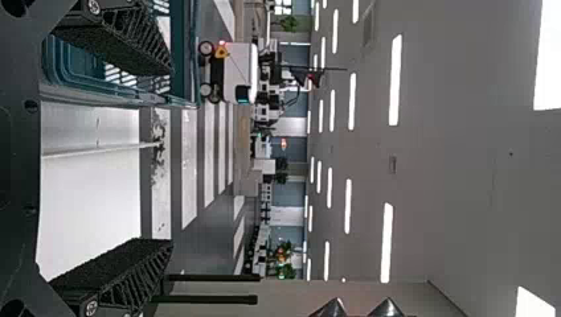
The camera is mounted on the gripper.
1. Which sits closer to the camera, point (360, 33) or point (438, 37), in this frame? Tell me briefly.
It looks like point (438, 37) is nearer.
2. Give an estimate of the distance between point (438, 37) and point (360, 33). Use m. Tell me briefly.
Around 3.18 m.
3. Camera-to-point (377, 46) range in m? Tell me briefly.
Maybe 4.92 m.
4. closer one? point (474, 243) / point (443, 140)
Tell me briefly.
Pretty sure it's point (474, 243).
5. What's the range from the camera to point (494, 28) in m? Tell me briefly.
I'd say 2.23 m.
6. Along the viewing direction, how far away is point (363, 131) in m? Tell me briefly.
It's 5.64 m away.
